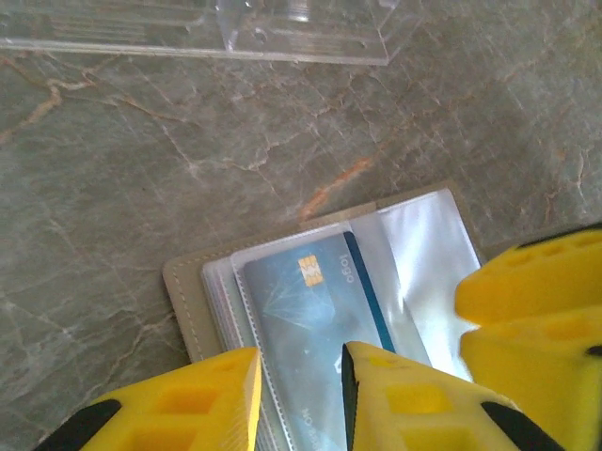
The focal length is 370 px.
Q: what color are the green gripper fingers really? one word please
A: yellow
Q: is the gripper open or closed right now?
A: it's open
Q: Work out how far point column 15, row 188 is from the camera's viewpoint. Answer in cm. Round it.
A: 12
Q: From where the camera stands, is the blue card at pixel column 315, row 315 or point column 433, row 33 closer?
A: blue card at pixel column 315, row 315
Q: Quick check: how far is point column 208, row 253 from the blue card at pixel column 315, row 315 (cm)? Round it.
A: 5
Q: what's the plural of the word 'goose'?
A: the plural of goose is geese.
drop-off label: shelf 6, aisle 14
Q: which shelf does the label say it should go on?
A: the label says it should go on shelf 6.
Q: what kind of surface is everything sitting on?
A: it's a grey, stone-like surface with lighter and rusty veins running through it.
